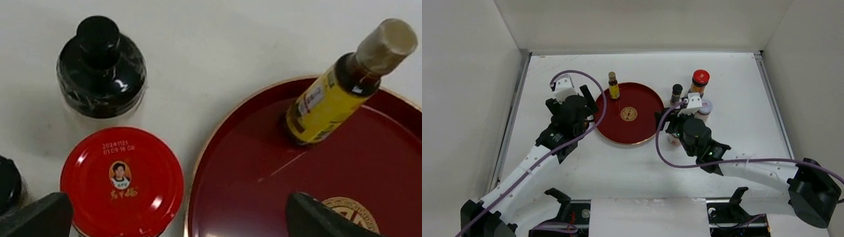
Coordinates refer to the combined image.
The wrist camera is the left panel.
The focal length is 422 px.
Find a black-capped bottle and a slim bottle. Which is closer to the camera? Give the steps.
Black-capped bottle: pixel (100, 75), depth ≈ 26.3 cm
Slim bottle: pixel (333, 90), depth ≈ 31.7 cm
Depths: 26.3 < 31.7
Closer to the camera: black-capped bottle
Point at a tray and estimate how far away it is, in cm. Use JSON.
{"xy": [415, 236], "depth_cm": 39.2}
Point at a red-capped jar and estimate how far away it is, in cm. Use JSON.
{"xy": [121, 188], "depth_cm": 22.1}
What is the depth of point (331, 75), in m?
0.316
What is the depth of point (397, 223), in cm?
39.3
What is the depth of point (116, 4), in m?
0.420
